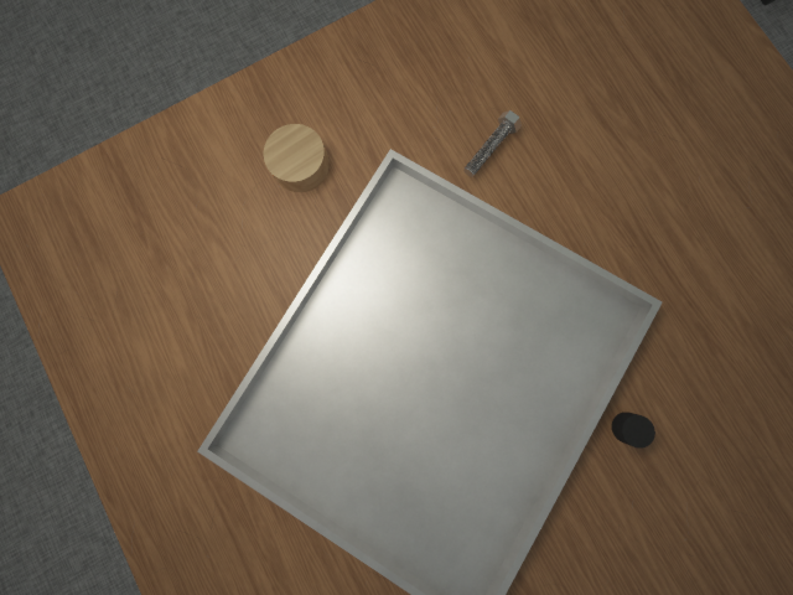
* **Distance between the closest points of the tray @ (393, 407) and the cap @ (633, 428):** 0.02 metres
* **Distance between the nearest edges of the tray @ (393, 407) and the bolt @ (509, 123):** 0.02 metres
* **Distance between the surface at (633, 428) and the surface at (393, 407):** 0.20 metres
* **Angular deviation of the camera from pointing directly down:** 8°
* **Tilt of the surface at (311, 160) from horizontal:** 0°
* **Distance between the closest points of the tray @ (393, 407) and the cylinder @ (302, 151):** 0.04 metres
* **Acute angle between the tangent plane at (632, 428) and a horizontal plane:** 0°
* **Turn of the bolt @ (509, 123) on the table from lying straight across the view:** 51°
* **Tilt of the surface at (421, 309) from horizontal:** 0°
